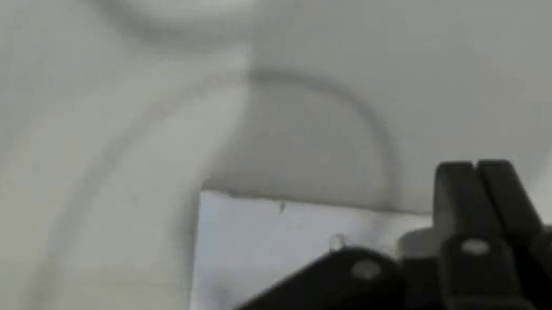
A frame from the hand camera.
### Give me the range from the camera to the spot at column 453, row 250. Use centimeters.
The spot at column 453, row 250 lies at roughly 12.6 centimeters from the camera.

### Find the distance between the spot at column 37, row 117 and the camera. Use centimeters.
Relative to the camera, the spot at column 37, row 117 sits at a depth of 21.5 centimeters.

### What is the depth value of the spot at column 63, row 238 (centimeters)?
As far as I can tell, the spot at column 63, row 238 is 20.6 centimeters from the camera.

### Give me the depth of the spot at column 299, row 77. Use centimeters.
The spot at column 299, row 77 sits 24.1 centimeters from the camera.

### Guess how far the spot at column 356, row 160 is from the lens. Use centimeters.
The range from the camera to the spot at column 356, row 160 is 23.7 centimeters.

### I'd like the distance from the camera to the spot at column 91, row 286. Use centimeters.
The range from the camera to the spot at column 91, row 286 is 20.4 centimeters.

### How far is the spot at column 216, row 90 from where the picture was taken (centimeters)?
The spot at column 216, row 90 has a depth from the camera of 23.2 centimeters.

